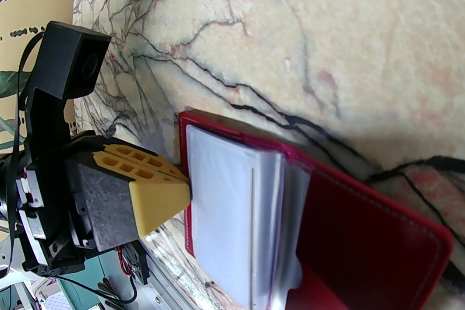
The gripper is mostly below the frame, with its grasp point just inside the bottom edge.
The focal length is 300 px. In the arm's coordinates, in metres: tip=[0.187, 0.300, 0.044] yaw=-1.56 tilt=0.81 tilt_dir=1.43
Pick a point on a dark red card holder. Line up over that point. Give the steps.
Dark red card holder: at (373, 260)
Where the gripper would land: (313, 267)
Gap right in the picture ≈ 0.023 m
Gap up in the picture ≈ 0.018 m
Picture right, in the arm's axes = (cos(yaw), sin(yaw)) = (cos(-1.56), sin(-1.56)) = (0.011, -1.000)
Picture up, in the arm's axes = (-sin(yaw), cos(yaw)) = (1.000, 0.011)
Move = gap right * picture right + gap up * picture up = 0.023 * (0.011, -1.000) + 0.018 * (1.000, 0.011) = (0.018, -0.023) m
Goal = tip + move = (0.187, 0.300) + (0.018, -0.023) = (0.205, 0.277) m
Length of the move = sqrt(0.018^2 + (-0.023)^2) = 0.029 m
Already lined up (within 0.02 m)? 0.029 >= 0.02, so no
